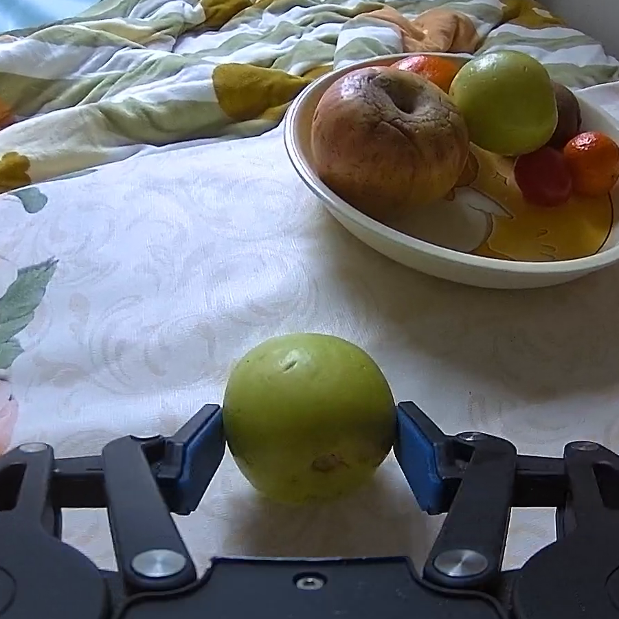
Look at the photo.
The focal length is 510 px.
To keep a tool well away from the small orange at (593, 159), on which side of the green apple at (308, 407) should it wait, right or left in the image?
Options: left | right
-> left
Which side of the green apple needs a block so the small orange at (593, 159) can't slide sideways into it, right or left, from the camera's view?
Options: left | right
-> right
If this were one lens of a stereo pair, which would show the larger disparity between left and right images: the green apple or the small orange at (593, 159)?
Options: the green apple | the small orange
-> the green apple
